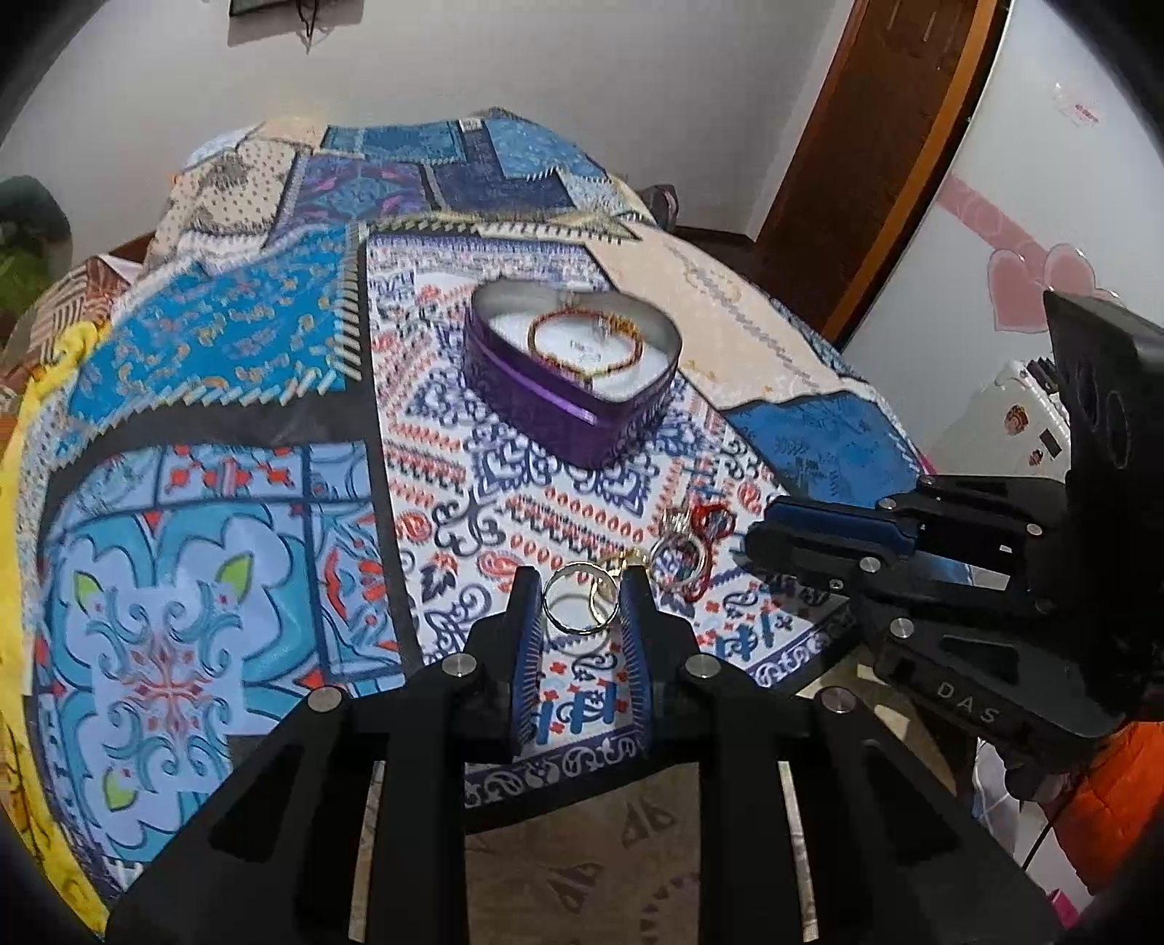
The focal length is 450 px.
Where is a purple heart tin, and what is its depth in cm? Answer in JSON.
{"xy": [583, 424], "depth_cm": 16.0}
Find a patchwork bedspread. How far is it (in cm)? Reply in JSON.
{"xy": [260, 493], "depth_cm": 13.4}
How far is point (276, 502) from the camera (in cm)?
13.6
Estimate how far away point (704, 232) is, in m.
1.891
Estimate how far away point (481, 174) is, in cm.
56.9
